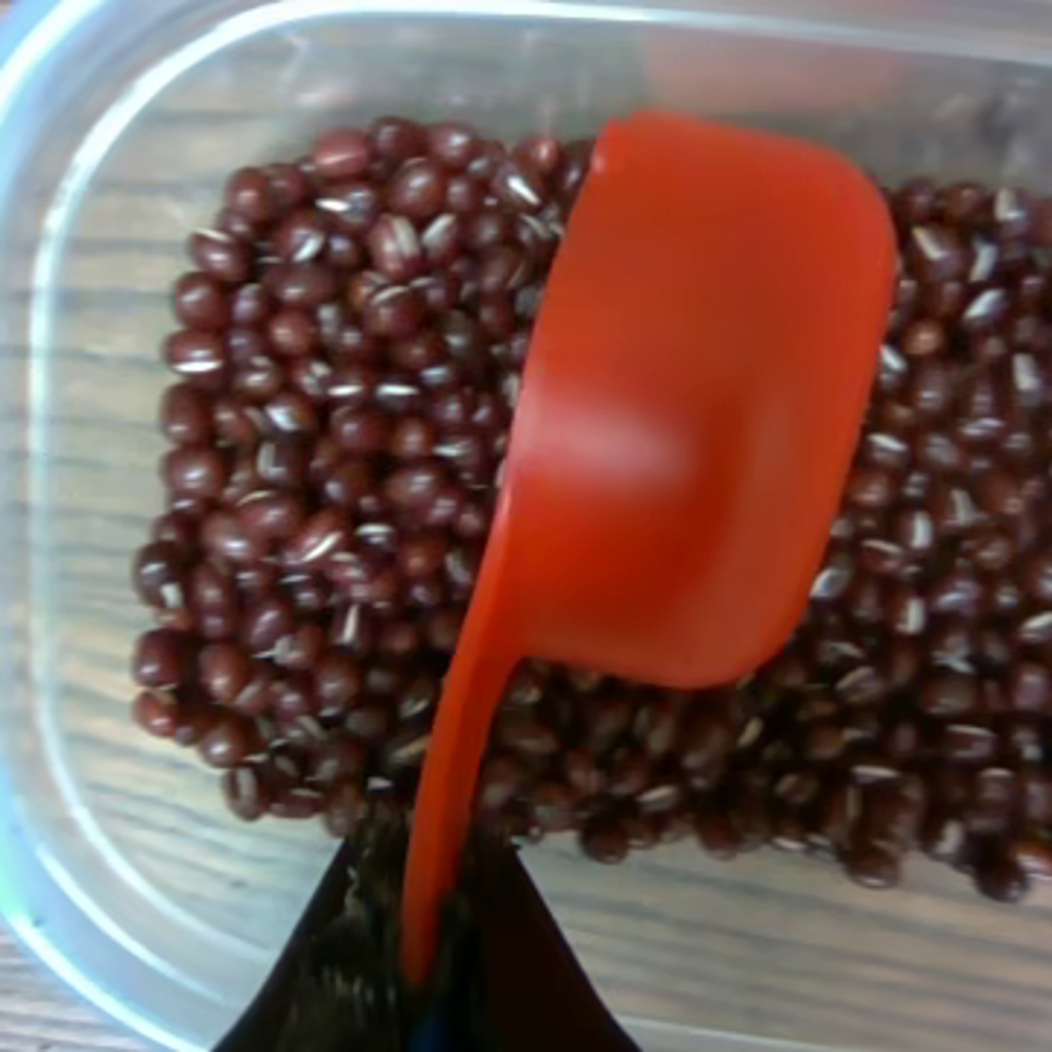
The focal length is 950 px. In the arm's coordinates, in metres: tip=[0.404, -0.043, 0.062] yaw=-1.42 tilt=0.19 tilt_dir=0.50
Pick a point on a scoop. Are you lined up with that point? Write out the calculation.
Scoop: at (726, 264)
Going straight down, the gripper lands at: (477, 625)
Offset right in the picture ≈ 0.027 m
Offset up in the picture ≈ 0.060 m
Picture right, in the arm's axes = (cos(yaw), sin(yaw)) = (cos(-1.42), sin(-1.42)) = (0.150, -0.989)
Picture up, in the arm's axes = (-sin(yaw), cos(yaw)) = (0.989, 0.150)
Move = offset right × picture right + offset up × picture up = 0.027 × (0.150, -0.989) + 0.060 × (0.989, 0.150) = (0.063, -0.018) m
Target = tip + move = (0.404, -0.043) + (0.063, -0.018) = (0.467, -0.061) m
Distance to move = √(0.063² + (-0.018)²) = 0.066 m
Lined up (within 0.02 m)? 0.066 ≥ 0.02, so no
